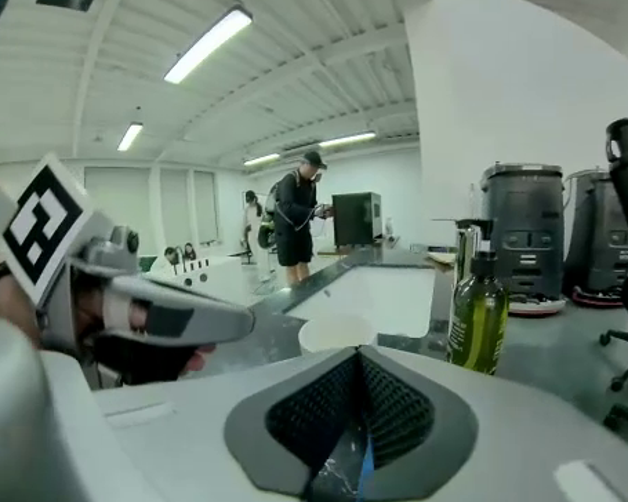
Which is farther out, pixel <449, 145> or pixel <407, 196>?
Answer: pixel <407, 196>
Give me the range from the camera to pixel <516, 99>. Round it.
Answer: approx. 91 cm
What distance is pixel <225, 181> from the camera at? Round it.
Answer: approx. 520 cm
From where this photo was taken, how far away is pixel <220, 131>? Round it.
Answer: approx. 369 cm
closest to cam between pixel <377, 65> and pixel <384, 128>?
Answer: pixel <377, 65>
